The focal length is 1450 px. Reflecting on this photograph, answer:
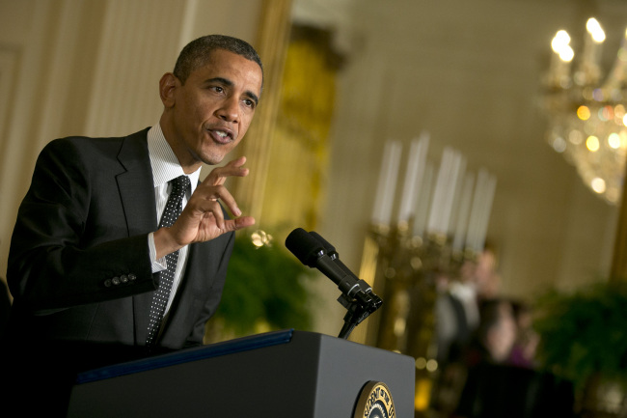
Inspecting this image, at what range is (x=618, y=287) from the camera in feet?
20.6

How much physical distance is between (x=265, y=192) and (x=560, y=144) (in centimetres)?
285

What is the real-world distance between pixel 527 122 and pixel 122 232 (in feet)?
35.3

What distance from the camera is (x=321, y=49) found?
40.1 feet

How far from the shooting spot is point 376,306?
2.54 m

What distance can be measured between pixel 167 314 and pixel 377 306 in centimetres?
71

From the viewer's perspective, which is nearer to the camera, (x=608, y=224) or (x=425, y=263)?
(x=425, y=263)

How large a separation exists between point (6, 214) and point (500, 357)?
15.8 ft

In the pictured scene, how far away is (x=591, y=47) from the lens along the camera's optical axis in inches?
378

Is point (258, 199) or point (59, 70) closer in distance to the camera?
point (59, 70)

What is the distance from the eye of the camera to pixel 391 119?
13.7 metres

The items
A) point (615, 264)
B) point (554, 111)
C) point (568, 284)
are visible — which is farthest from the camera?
point (568, 284)

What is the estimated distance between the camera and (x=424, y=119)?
1363cm

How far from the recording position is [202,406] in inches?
85.4

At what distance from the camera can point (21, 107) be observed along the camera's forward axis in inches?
261

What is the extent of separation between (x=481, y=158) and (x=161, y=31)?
750 cm

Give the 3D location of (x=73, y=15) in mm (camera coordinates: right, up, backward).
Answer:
(-1089, 877, -6602)

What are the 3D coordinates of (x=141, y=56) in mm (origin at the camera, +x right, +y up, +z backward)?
(-744, 659, -6281)

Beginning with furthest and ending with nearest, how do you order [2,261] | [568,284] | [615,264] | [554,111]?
[568,284], [554,111], [615,264], [2,261]

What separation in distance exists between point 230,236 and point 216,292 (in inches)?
6.1

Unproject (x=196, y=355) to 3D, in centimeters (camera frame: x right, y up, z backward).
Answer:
(-18, -22, -221)

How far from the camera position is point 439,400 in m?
11.5

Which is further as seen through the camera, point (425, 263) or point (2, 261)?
point (425, 263)
